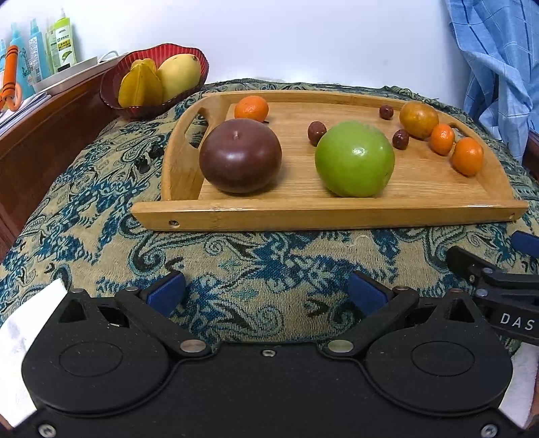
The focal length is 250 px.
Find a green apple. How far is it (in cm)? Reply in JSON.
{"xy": [354, 157], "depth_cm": 15.7}
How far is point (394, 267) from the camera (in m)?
0.159
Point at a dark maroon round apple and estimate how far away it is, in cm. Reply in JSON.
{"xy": [240, 155], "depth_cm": 17.4}
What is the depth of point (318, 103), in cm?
34.8
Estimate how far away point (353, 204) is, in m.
0.162
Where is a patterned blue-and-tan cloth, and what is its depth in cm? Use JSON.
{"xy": [257, 286], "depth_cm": 15.3}
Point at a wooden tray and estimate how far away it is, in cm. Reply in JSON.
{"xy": [425, 192], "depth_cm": 20.2}
